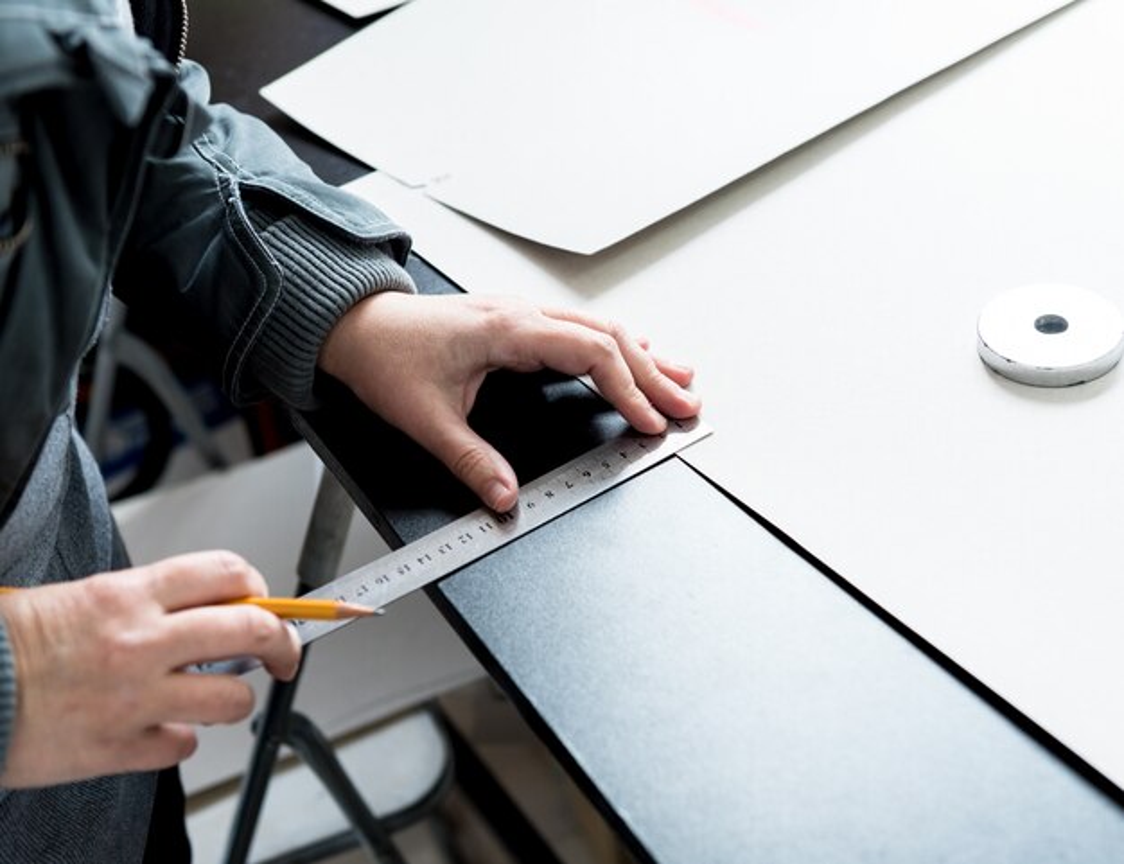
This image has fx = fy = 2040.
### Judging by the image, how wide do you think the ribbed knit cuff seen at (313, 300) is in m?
0.075 metres

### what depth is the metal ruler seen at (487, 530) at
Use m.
0.824 metres

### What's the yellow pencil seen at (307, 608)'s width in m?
0.008 metres

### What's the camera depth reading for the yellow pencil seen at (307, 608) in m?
0.775 metres

